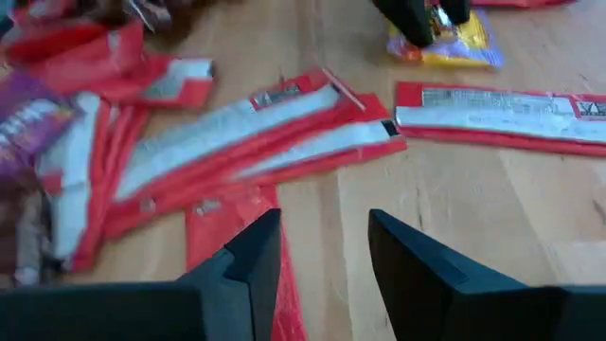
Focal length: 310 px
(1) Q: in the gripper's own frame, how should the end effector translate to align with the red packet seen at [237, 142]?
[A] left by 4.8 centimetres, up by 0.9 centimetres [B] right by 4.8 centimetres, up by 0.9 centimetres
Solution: A
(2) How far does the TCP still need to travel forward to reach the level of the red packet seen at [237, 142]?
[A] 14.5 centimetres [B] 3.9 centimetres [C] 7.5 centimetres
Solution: C
